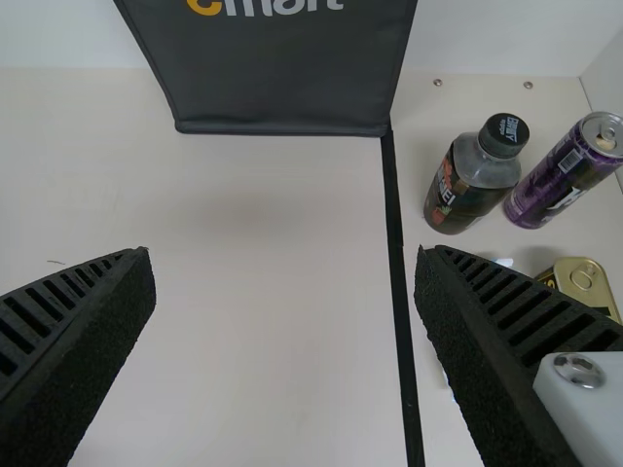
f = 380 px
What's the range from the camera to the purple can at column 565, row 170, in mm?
Maybe 394 mm.
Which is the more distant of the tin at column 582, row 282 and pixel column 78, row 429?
the tin at column 582, row 282
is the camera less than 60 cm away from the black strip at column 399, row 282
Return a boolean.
true
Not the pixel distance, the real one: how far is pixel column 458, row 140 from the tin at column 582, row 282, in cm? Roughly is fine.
About 22 cm apart.
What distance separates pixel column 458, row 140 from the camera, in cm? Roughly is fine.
About 39 cm.
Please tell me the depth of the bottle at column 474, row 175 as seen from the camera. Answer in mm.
Maybe 374 mm.
